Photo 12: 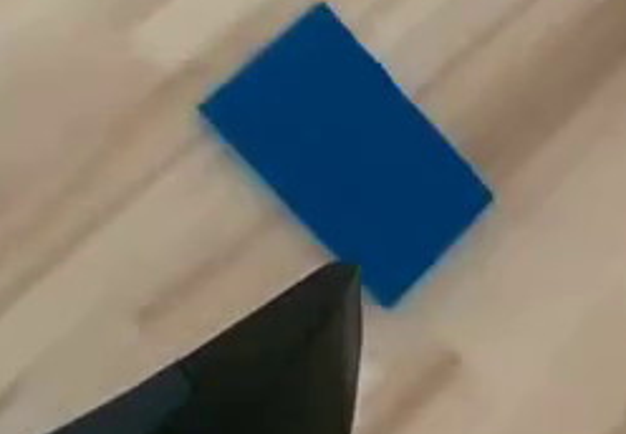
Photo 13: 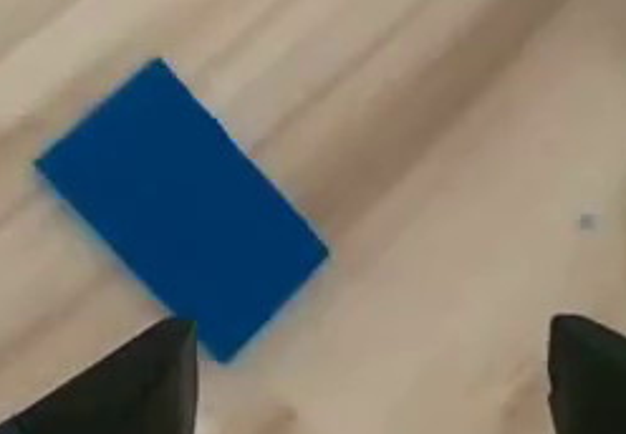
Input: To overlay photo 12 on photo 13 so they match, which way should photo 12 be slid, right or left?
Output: left
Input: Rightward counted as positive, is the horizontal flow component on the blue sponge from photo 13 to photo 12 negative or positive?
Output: positive
